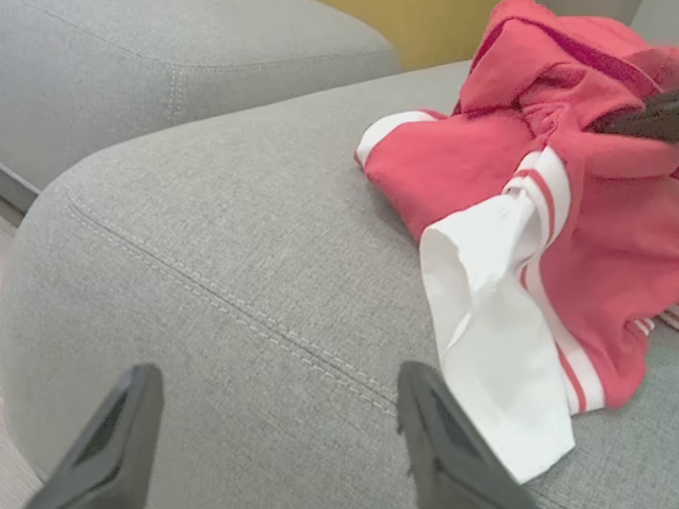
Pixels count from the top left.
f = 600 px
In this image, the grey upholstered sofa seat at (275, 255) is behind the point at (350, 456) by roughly 5.9 cm.
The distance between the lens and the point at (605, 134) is 30.7 cm.
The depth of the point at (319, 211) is 37.1 cm.
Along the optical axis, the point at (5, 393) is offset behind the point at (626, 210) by 13.3 cm.
